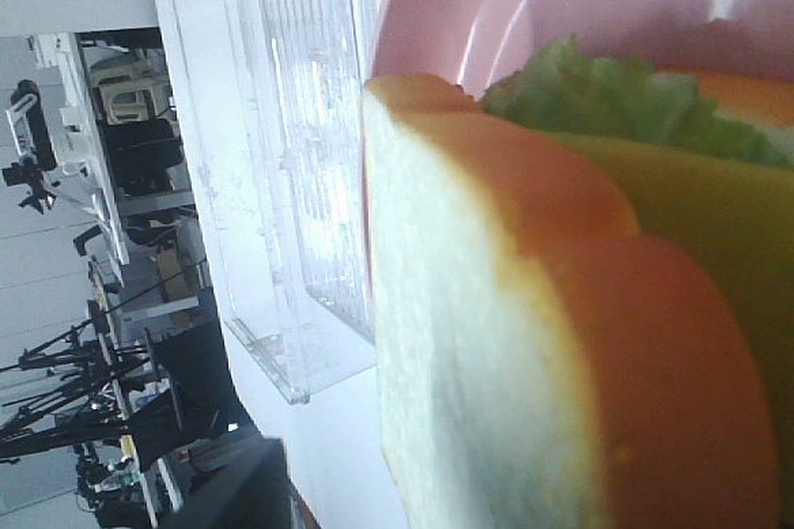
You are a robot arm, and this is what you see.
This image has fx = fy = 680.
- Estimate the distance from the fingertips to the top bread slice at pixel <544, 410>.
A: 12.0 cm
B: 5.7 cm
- B
